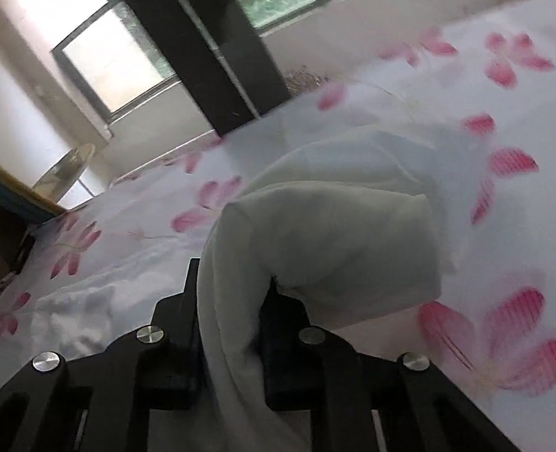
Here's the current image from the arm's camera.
Operator: Depth to the point at (438, 154), please.
Robot: 0.244 meters.
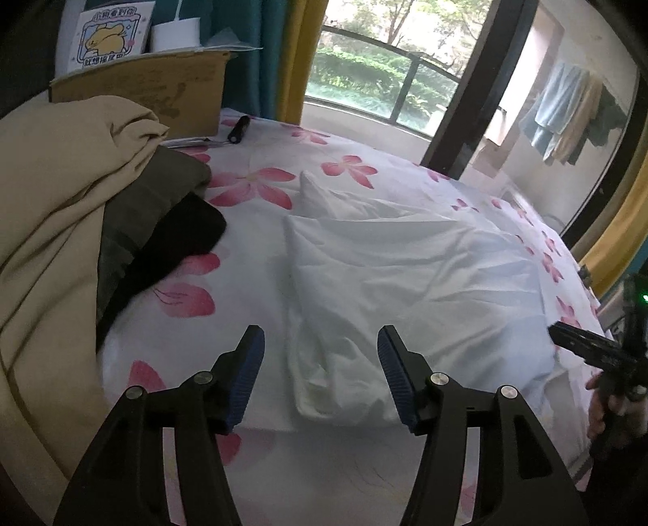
Operator: Depth to the point at (239, 451), please.
Robot: 0.100 meters.
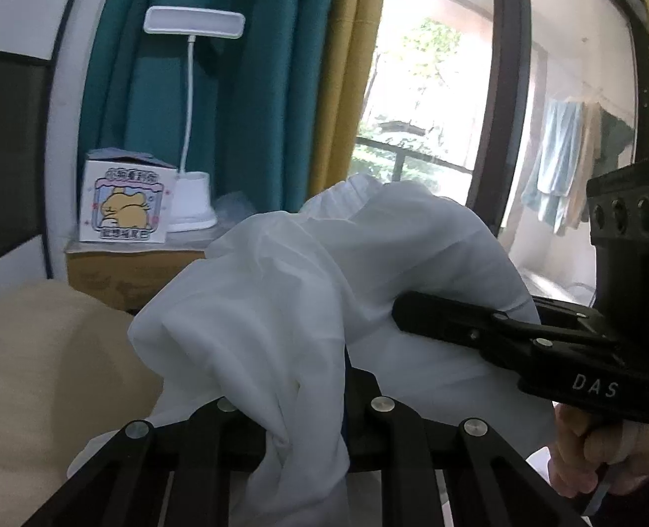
Operator: Depth to the point at (259, 242), please.
Robot: 0.118 meters.
